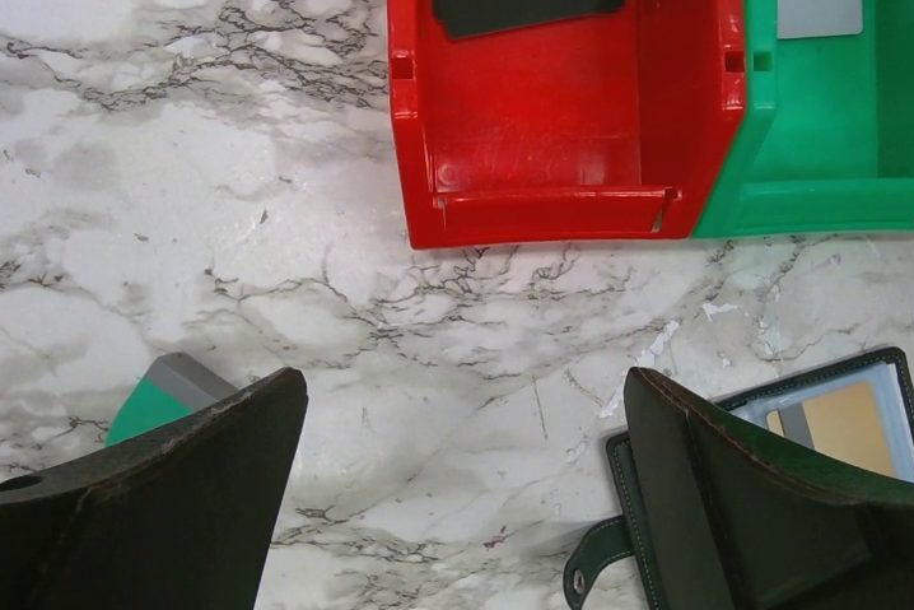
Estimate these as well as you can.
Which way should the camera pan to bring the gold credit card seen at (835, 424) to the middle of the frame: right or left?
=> right
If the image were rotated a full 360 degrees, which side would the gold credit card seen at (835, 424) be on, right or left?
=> right
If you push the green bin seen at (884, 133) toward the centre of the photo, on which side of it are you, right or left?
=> right
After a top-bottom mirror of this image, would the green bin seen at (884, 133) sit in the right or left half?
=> right
